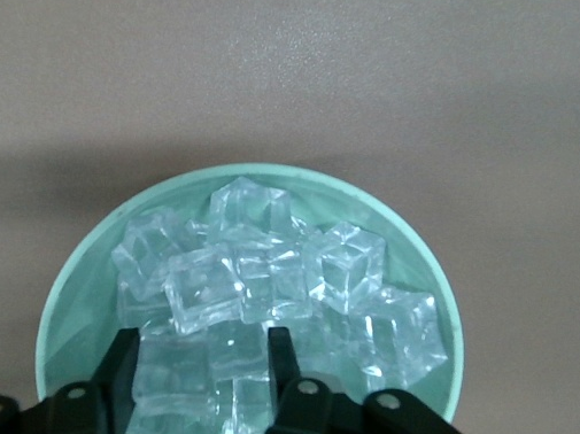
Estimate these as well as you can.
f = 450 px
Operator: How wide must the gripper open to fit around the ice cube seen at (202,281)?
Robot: roughly 26mm
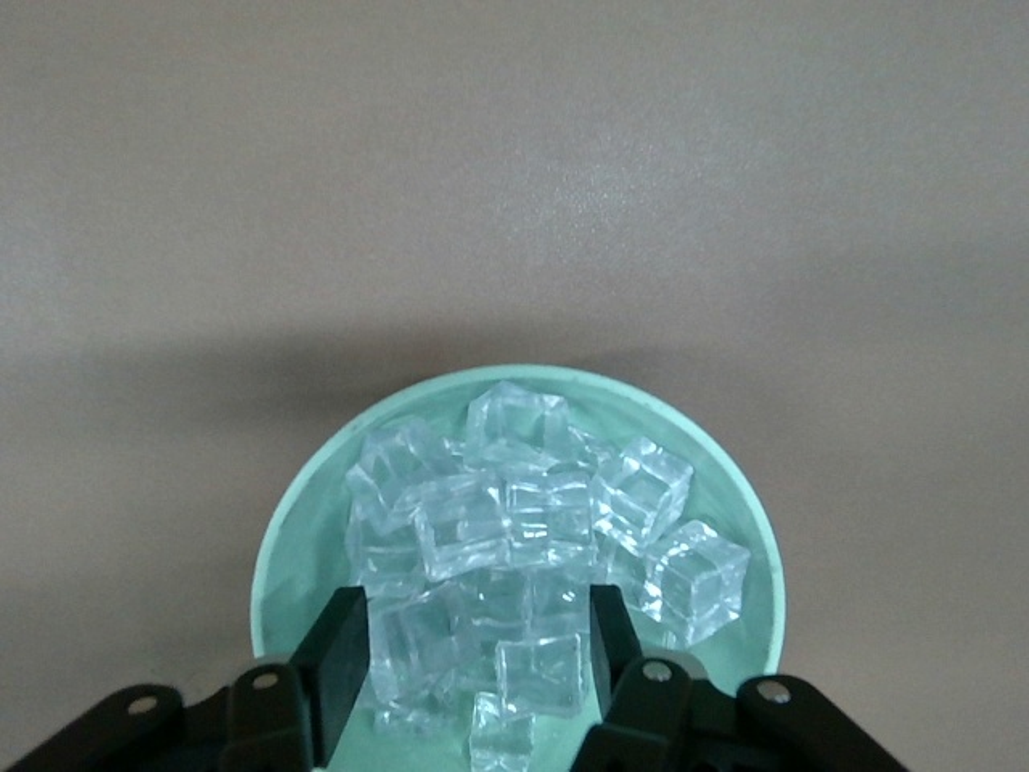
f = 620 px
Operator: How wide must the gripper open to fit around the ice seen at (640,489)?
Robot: roughly 25mm
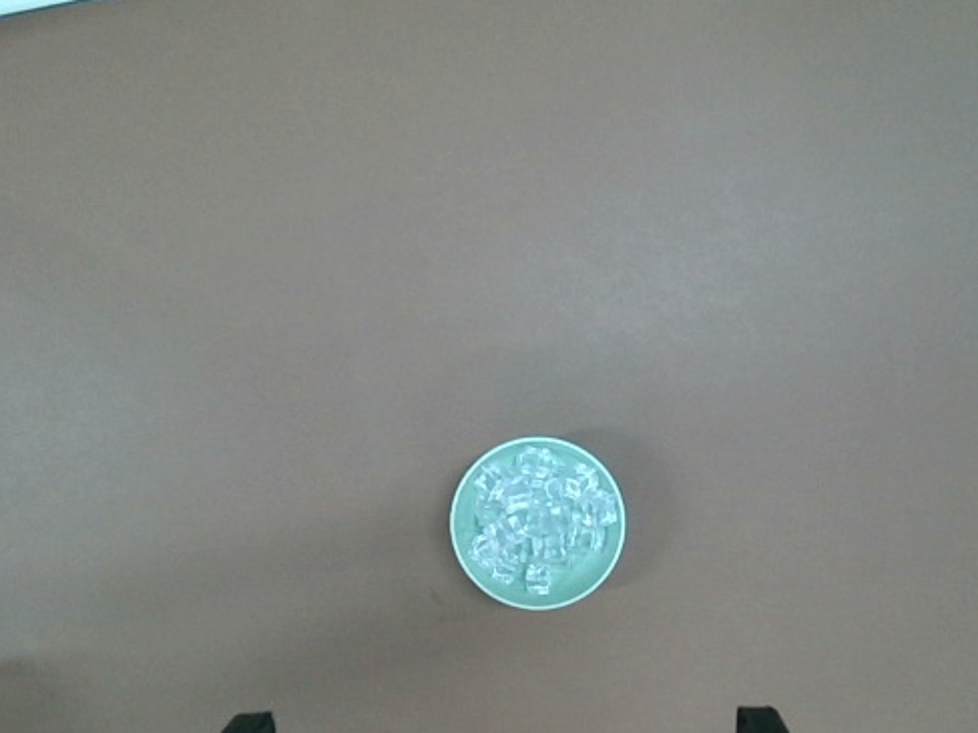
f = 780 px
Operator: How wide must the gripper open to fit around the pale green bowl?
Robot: roughly 136mm
